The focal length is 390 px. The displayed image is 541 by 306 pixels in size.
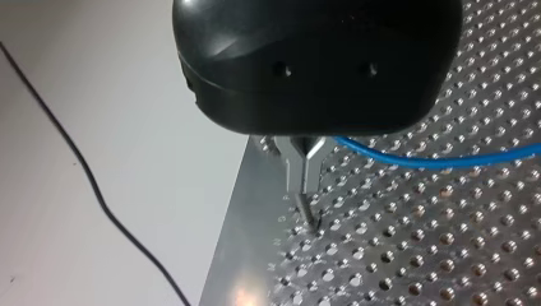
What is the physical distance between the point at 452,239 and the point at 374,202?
0.199 ft

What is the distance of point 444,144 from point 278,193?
14.3 centimetres

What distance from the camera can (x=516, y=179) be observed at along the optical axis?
0.294m

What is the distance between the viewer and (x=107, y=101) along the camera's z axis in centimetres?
46.2

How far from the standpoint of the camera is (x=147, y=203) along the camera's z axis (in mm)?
365

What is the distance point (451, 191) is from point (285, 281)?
0.473 feet

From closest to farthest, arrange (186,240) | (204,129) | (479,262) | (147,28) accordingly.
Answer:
(479,262), (186,240), (204,129), (147,28)

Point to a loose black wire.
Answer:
(93, 185)

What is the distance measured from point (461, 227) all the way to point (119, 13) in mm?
530

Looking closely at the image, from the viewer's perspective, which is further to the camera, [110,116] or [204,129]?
[110,116]

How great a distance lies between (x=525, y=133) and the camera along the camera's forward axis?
0.314 metres

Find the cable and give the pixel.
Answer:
(434, 162)

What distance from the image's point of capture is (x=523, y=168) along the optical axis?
0.974ft

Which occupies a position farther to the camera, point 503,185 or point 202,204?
point 202,204

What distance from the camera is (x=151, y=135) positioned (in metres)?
0.412

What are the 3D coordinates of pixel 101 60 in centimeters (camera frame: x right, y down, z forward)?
(-22.8, -13.8, 51.2)

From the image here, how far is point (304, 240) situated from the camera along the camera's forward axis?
0.992 ft

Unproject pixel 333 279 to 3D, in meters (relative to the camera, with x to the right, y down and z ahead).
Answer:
(0.043, 0.084, 0.282)

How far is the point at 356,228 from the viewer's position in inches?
11.87
